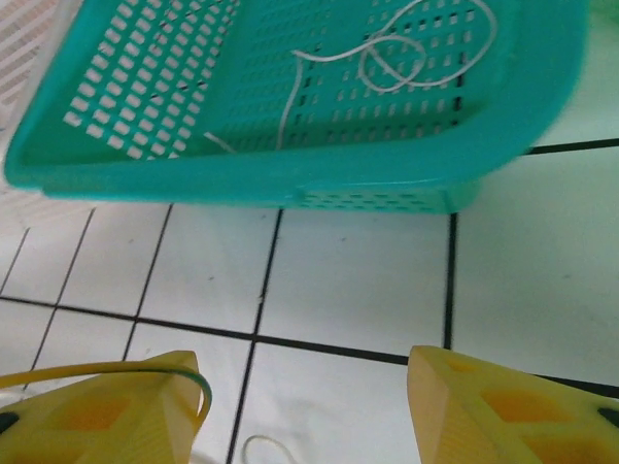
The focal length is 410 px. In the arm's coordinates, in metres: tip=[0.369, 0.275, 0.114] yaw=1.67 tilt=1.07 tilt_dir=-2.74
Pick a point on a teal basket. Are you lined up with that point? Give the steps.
Teal basket: pixel (172, 56)
Spot straight below the gripper: (419, 407)
Error right in the image ~ -0.119 m
Error up in the image ~ 0.231 m
Image right, in the arm's axes = (cos(yaw), sin(yaw)) = (cos(1.67), sin(1.67)) = (-0.099, 0.995)
Image up, in the arm's axes = (-sin(yaw), cos(yaw)) = (-0.995, -0.099)
Move = error right * image right + error up * image up = -0.119 * (-0.099, 0.995) + 0.231 * (-0.995, -0.099) = (-0.218, -0.141) m
Target = tip + move = (0.369, 0.275) + (-0.218, -0.141) = (0.151, 0.134) m
Distance to move = sqrt((-0.218)**2 + (-0.141)**2) = 0.260 m
Lined up (within 0.02 m)? 0.260 >= 0.02, so no
